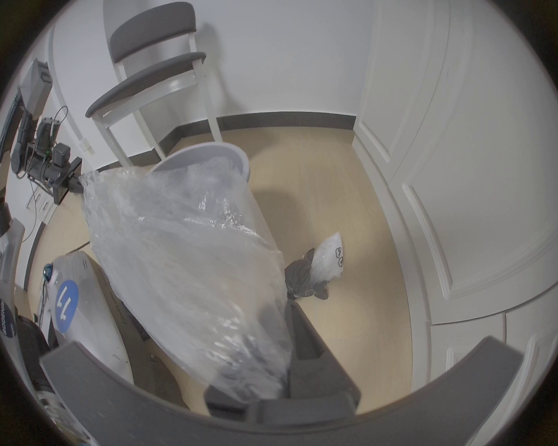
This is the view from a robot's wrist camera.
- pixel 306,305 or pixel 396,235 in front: pixel 306,305
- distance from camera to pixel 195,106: 0.69 m
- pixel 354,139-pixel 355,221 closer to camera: pixel 355,221
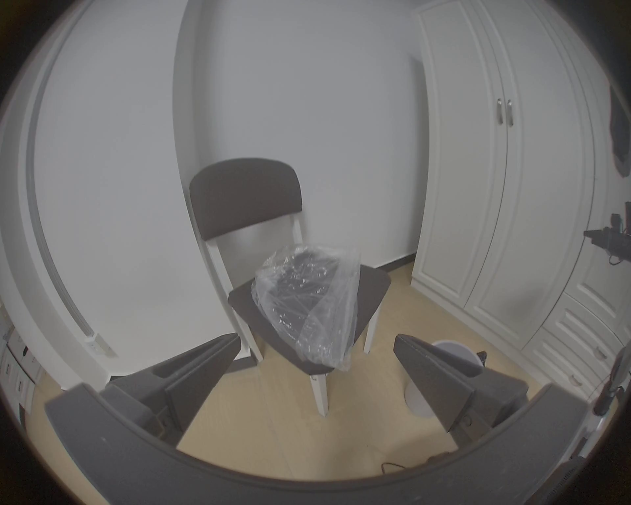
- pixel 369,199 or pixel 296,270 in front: pixel 296,270
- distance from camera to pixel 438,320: 0.79 m
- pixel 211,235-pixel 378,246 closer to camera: pixel 211,235
